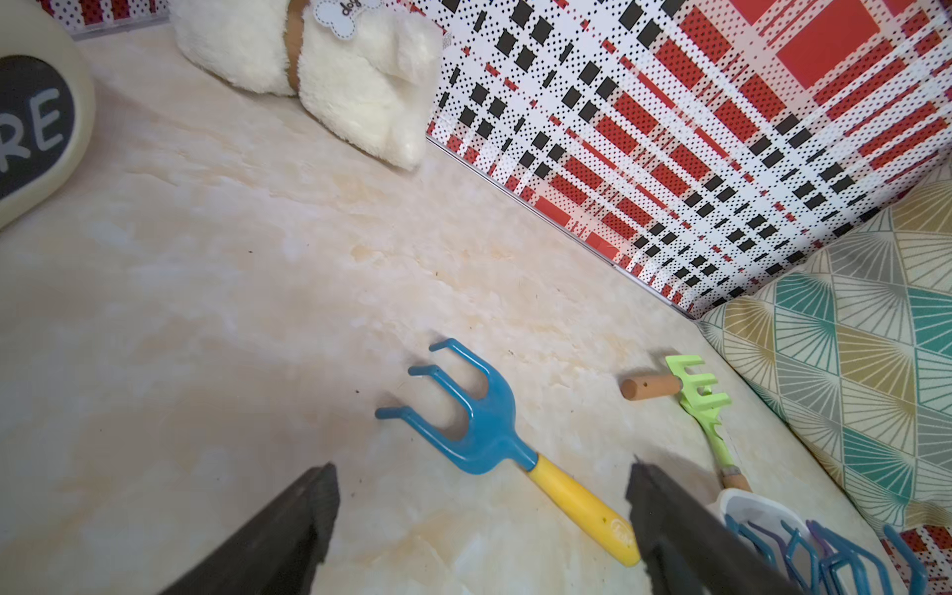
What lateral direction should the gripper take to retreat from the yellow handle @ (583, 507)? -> Left
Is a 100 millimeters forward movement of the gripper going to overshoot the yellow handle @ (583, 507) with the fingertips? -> Yes
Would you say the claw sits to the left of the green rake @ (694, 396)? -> Yes
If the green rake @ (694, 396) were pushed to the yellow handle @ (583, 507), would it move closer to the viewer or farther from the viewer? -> Closer
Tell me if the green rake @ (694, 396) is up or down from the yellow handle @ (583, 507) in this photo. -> Up
